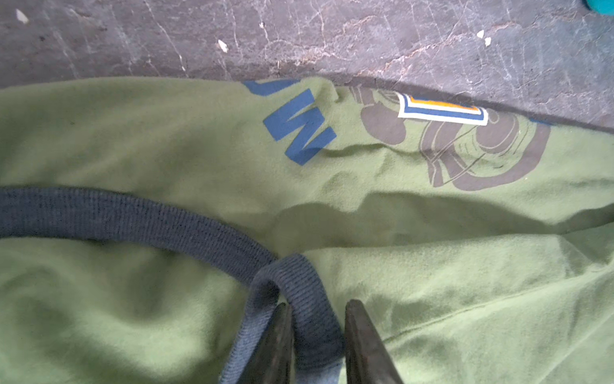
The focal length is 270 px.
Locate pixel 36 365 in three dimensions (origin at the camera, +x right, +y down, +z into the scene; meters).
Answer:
(-0.090, 0.054, 0.100)

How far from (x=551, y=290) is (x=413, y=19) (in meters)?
0.19

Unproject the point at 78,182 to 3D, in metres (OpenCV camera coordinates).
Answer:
(-0.088, -0.004, 0.108)

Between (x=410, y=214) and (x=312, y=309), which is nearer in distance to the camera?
(x=312, y=309)

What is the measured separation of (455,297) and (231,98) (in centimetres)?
15.2

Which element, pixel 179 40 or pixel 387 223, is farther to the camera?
pixel 387 223

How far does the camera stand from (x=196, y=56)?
12.5 cm

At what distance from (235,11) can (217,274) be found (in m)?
0.12

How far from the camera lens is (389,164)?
0.14m

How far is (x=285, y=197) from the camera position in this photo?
130 millimetres

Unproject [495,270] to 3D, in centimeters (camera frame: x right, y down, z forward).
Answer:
(11.2, 4.3, 15.8)

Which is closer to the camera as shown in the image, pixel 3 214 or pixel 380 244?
pixel 3 214

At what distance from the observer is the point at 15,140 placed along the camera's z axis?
102 mm

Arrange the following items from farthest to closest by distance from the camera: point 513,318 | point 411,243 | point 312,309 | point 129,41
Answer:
point 513,318, point 411,243, point 129,41, point 312,309

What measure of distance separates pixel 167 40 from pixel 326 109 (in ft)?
0.26

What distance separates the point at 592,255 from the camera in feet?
0.59

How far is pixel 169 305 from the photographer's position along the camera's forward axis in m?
0.11

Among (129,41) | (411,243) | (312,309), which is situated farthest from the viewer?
(411,243)

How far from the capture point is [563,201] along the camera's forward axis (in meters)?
0.19

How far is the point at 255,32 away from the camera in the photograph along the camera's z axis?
131 mm

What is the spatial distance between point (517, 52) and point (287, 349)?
0.758 feet

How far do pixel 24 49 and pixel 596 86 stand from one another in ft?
1.21

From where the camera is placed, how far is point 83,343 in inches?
4.11
